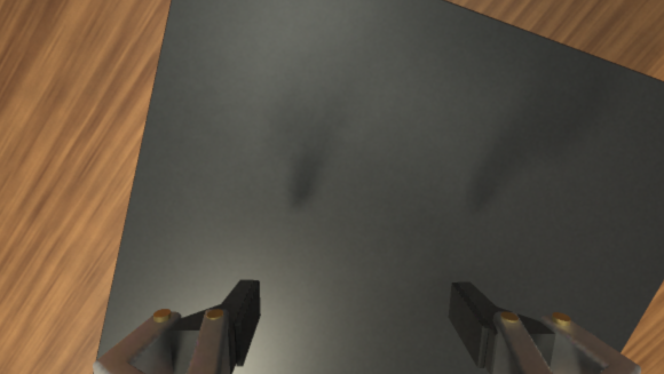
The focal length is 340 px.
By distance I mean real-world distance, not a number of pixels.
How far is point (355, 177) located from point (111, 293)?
0.127 meters

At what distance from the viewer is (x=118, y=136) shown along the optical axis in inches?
9.14

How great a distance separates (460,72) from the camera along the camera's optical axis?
0.457ft

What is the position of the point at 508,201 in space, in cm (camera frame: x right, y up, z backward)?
(7.8, -0.7, -15.0)

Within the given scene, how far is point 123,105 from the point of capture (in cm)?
22.8

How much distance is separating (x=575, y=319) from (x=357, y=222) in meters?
0.115

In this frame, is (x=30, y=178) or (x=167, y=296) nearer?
(x=167, y=296)

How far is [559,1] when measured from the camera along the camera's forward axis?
0.212 metres

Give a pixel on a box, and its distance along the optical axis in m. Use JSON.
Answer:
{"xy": [393, 183], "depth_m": 0.149}

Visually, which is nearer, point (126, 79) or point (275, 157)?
point (275, 157)

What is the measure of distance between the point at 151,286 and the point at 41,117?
0.523 ft

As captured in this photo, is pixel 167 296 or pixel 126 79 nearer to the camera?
pixel 167 296

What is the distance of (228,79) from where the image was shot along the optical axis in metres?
0.141

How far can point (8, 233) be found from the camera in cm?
24.7

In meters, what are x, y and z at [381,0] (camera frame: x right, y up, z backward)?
(0.019, 0.073, -0.134)

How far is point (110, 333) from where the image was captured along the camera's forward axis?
0.166 metres

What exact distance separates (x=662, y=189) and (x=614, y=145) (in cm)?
3.1

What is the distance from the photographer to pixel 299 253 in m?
0.156
